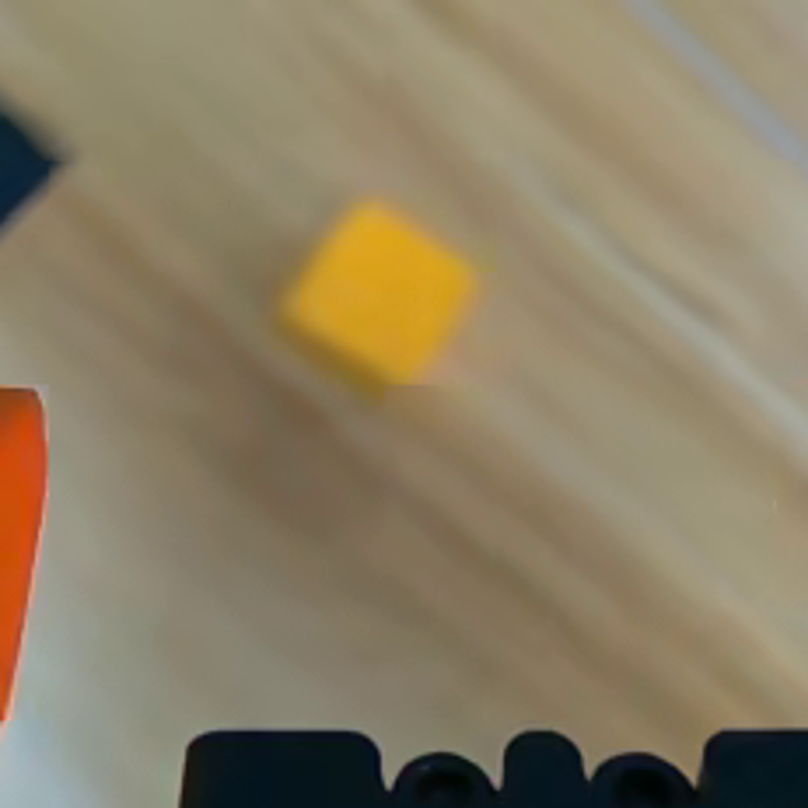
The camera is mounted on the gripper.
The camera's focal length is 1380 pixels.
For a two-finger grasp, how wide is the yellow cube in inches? 1.6 in
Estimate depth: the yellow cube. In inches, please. 14.3 in
